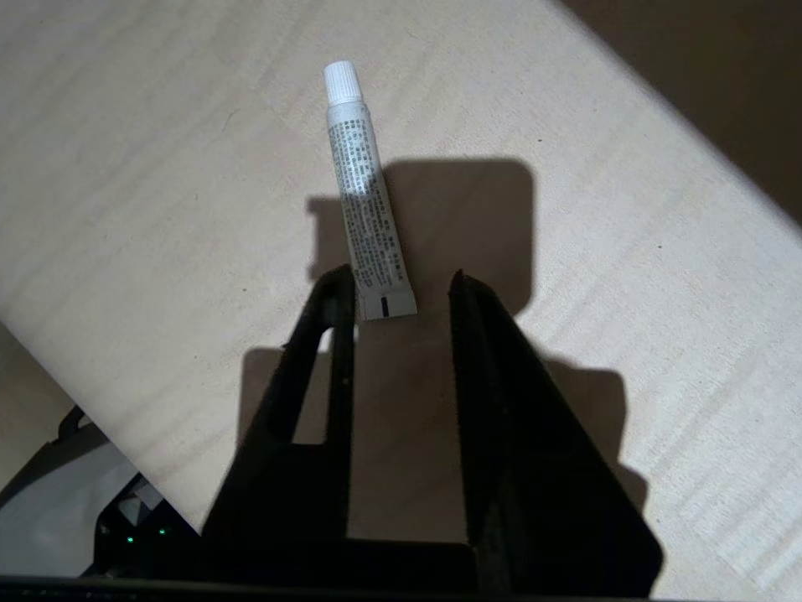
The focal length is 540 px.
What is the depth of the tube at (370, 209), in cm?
15.8
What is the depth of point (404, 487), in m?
0.166
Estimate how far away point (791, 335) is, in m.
0.149
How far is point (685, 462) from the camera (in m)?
0.154
